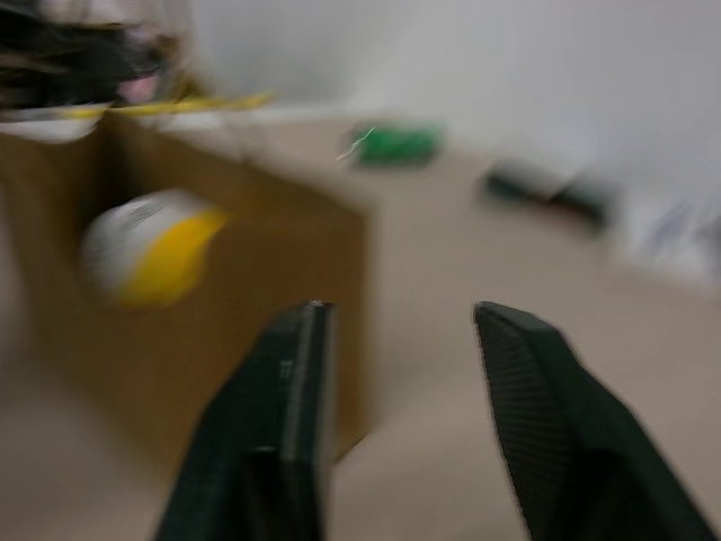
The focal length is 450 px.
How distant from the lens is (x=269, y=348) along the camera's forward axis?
2.81 inches

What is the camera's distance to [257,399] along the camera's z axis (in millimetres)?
62

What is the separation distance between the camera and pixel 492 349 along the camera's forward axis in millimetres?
90

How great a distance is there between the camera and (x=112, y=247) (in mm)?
206

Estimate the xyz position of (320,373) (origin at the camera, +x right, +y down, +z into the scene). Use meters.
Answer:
(-0.005, 0.016, 0.067)

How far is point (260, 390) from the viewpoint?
0.064 metres

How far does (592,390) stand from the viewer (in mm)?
66

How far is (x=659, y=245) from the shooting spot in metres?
0.507

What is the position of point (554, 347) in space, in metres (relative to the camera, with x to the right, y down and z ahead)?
(0.033, 0.013, 0.073)

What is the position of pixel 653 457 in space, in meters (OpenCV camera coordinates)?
(0.042, 0.026, 0.061)

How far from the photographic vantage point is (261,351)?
0.232 ft

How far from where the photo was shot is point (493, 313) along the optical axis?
0.295 feet
